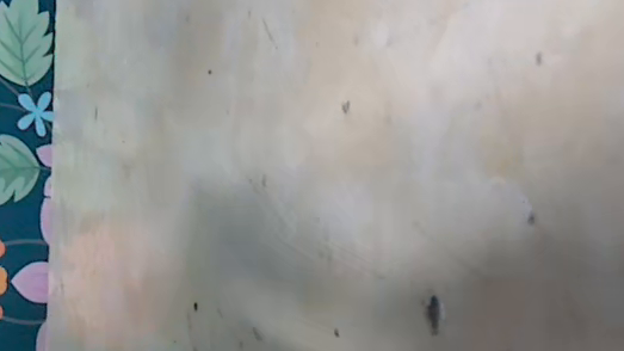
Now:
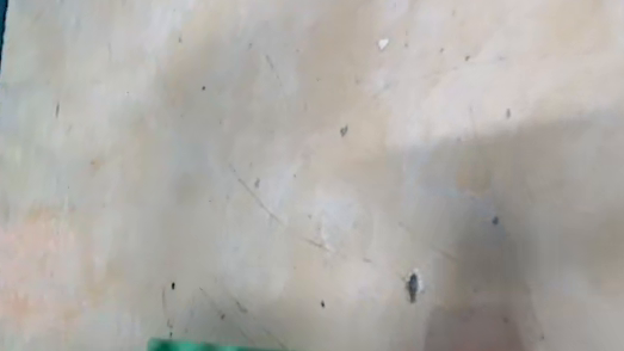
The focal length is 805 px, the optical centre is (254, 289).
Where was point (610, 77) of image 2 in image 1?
out of view
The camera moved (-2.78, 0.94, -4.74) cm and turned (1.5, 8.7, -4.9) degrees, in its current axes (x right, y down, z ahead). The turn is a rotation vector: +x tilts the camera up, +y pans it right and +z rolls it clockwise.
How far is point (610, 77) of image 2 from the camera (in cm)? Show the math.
Same point in image 1: out of view, so can't triangulate
Estimated depth ≈ 14.7 cm
